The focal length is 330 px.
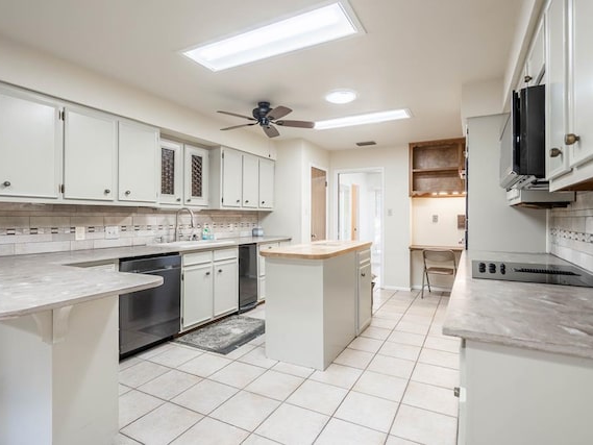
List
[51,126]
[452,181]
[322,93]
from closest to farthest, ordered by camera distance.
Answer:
[51,126]
[322,93]
[452,181]

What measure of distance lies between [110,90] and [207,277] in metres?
1.98

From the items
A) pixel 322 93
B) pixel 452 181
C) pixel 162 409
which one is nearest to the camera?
pixel 162 409

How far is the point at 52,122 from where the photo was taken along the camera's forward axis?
2.53 meters

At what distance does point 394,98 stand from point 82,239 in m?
3.29

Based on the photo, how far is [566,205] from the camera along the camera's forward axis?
2.20m

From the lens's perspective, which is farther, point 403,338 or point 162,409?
point 403,338

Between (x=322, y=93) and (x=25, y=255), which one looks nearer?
(x=25, y=255)

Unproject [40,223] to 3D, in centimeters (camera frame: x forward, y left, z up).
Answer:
(277, 211, -1)

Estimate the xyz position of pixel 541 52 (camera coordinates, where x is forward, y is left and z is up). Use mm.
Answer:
(1521, -1148, 796)

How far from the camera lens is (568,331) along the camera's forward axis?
0.92 metres

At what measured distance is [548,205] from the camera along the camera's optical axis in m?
2.30

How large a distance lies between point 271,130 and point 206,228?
5.23ft

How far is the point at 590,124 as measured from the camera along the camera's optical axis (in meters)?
0.89

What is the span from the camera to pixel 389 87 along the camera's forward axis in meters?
3.08

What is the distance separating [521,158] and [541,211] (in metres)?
1.77

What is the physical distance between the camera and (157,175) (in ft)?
11.1

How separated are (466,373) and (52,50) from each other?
3.22m

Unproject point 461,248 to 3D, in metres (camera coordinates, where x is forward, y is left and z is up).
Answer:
(4.98, -2.51, -0.40)

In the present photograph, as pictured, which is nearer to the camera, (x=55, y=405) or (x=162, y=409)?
(x=55, y=405)

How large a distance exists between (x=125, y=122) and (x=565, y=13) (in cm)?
317

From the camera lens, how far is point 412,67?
8.78ft

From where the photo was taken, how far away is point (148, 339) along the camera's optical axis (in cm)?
292
